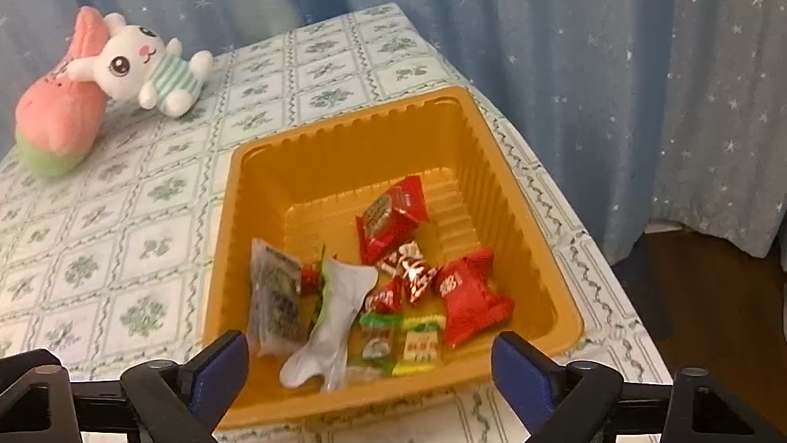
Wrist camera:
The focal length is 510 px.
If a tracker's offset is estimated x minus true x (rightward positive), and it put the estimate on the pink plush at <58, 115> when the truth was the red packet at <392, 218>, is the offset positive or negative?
negative
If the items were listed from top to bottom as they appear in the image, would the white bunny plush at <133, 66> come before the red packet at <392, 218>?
yes
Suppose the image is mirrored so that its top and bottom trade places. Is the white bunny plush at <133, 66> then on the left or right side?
left
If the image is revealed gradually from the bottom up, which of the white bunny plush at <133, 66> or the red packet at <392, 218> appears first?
the red packet
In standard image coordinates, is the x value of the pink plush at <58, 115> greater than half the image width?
no
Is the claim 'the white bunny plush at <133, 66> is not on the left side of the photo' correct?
no
